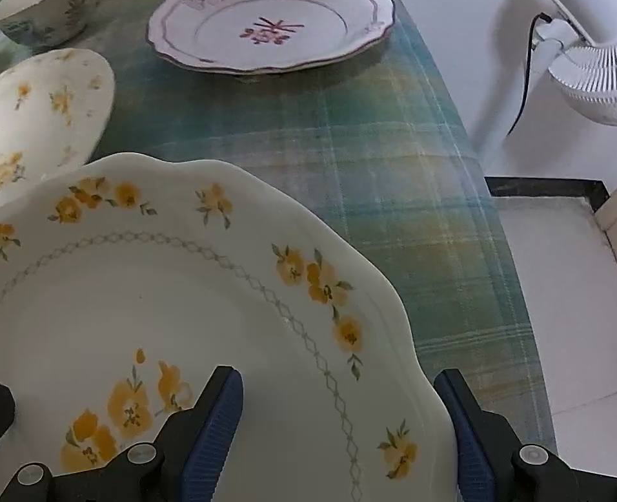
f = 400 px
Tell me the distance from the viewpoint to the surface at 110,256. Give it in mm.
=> 138mm.
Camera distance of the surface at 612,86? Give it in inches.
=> 14.0in.
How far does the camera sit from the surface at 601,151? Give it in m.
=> 0.868m.
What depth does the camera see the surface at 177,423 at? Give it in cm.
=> 8.6cm.
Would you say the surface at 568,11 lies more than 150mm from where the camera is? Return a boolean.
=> True
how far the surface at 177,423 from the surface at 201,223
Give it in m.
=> 0.069m.
